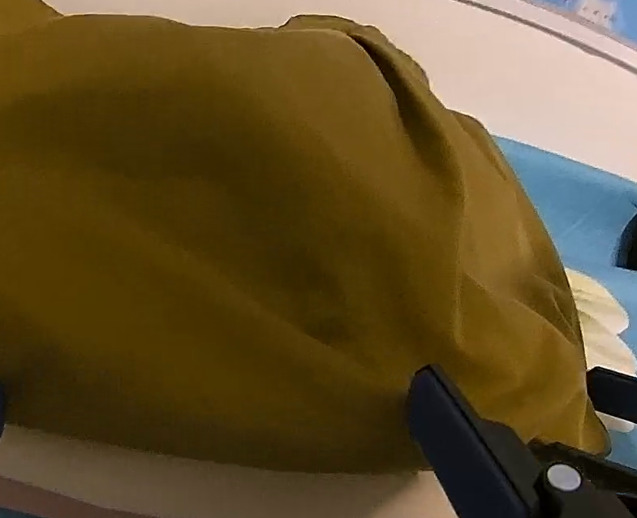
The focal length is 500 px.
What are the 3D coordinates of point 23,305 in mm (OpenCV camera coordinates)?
(-69, 12, 104)

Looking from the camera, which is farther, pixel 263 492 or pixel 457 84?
pixel 457 84

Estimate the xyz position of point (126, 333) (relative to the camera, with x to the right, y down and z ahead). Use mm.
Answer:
(-44, 18, 108)

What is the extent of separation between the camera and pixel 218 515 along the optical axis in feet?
0.408

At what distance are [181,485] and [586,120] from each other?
1.285ft

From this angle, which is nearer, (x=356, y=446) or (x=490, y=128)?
(x=356, y=446)

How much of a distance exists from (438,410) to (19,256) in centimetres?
10.6

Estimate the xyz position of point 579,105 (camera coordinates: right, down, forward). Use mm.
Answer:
(219, -113, 352)

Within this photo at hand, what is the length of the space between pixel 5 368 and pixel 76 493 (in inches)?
1.62

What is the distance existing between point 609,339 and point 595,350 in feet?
0.060

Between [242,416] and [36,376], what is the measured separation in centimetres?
5.0

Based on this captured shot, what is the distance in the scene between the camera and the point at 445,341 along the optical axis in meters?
0.123

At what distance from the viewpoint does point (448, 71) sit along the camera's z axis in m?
0.336

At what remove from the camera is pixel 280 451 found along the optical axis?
11.4 centimetres

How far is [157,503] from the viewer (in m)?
0.119

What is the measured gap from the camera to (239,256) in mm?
121

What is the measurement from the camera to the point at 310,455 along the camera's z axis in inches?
4.55

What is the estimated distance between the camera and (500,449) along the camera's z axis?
8.7 centimetres

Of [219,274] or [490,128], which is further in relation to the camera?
[490,128]

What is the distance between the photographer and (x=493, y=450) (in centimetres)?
8.7

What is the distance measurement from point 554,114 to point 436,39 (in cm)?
12.0
